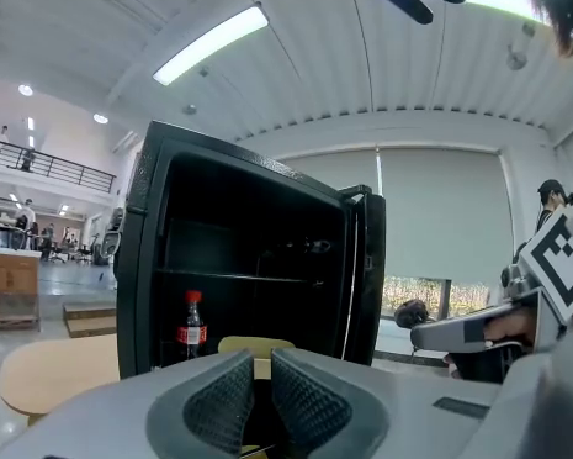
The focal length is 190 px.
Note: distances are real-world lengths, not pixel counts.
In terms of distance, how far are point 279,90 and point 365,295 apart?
210.0 centimetres

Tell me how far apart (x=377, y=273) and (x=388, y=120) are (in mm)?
2351

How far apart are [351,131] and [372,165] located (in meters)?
0.46

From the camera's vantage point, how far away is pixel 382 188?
1.98 meters

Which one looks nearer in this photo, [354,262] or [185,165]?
[185,165]

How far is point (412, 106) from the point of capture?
5.862 ft

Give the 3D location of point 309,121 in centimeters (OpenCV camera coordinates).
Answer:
(30.5, -132.9, 218.8)

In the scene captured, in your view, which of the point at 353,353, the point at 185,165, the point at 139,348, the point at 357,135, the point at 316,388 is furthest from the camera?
the point at 357,135

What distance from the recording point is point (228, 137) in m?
2.43

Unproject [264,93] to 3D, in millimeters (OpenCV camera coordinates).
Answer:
(-193, -1418, 1738)

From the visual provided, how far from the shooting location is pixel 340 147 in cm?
206.0

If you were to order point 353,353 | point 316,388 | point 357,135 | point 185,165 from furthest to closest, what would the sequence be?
point 357,135
point 353,353
point 185,165
point 316,388

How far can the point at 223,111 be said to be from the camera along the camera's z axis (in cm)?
194.5

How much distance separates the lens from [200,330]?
0.848 feet

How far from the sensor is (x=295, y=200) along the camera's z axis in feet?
0.89

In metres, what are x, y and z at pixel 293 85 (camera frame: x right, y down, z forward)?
(0.104, -1.432, 1.664)

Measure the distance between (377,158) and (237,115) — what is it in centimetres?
167.8

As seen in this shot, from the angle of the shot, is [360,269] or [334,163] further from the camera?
[334,163]

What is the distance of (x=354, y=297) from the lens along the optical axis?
302 mm

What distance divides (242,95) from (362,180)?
1.56m

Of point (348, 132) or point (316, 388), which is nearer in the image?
point (316, 388)

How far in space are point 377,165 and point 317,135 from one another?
770 millimetres

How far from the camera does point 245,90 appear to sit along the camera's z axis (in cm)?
168.7
